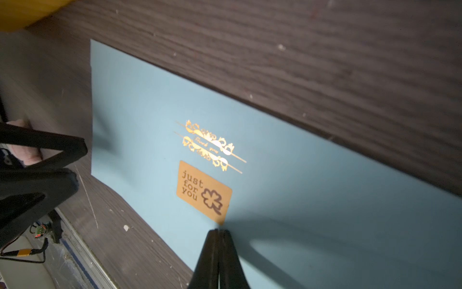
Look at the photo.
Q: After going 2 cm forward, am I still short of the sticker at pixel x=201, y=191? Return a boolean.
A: False
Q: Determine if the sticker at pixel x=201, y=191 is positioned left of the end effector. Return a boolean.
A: True
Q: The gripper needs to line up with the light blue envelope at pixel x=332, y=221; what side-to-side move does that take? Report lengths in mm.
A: Right 40 mm.
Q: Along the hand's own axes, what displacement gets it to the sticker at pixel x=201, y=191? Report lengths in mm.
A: Left 14 mm / up 26 mm / forward 8 mm.
